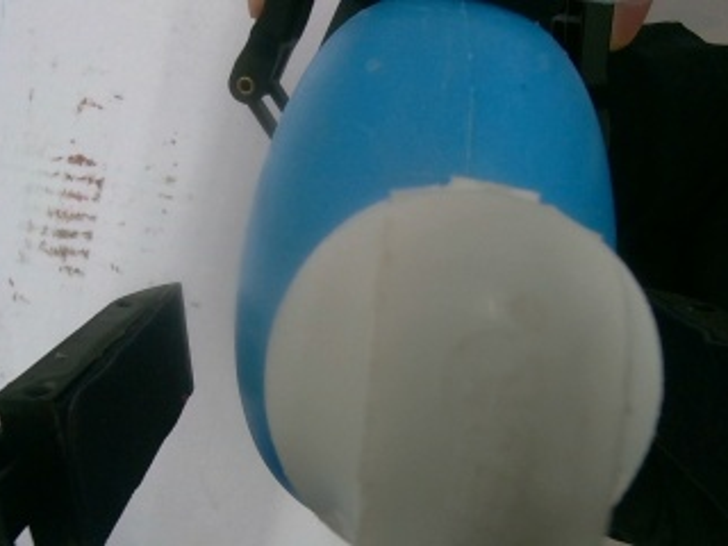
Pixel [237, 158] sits 30 cm from the camera.
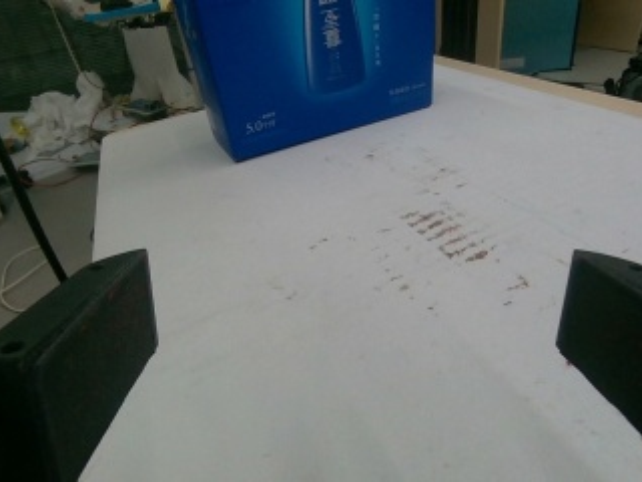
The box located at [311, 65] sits 43 cm from the camera.
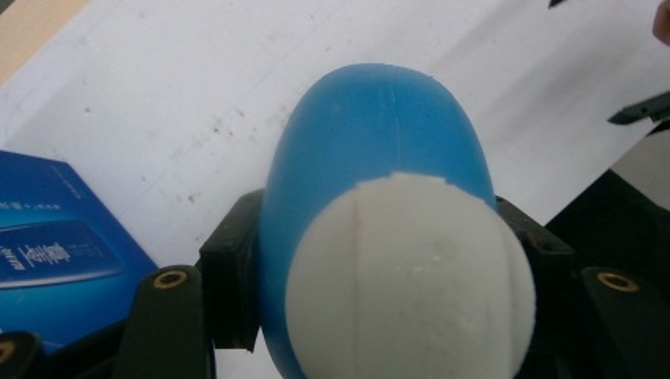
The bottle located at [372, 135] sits 8 cm from the camera.
